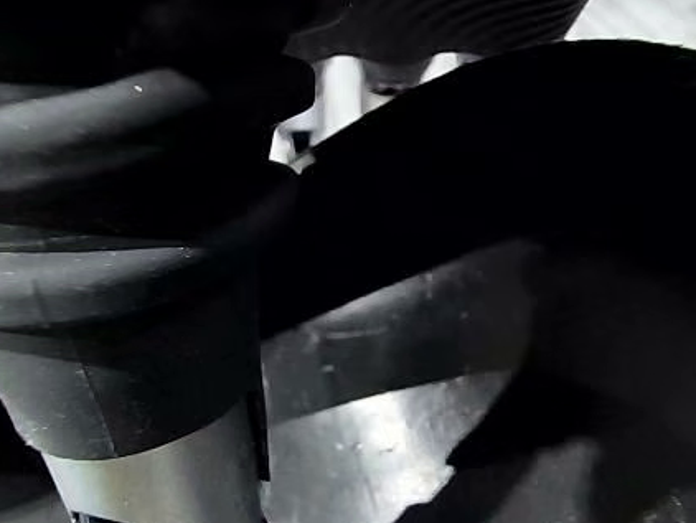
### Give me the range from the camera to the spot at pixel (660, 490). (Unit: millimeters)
Maybe 98 millimeters.

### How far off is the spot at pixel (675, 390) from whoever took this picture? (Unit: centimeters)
Looks like 10.4 centimeters.

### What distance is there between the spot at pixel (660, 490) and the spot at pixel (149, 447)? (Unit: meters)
About 0.092 meters apart.

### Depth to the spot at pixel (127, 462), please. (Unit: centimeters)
The spot at pixel (127, 462) sits about 7.1 centimeters away.

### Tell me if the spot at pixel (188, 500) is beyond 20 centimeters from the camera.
No.

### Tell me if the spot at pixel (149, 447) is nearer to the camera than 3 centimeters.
No.

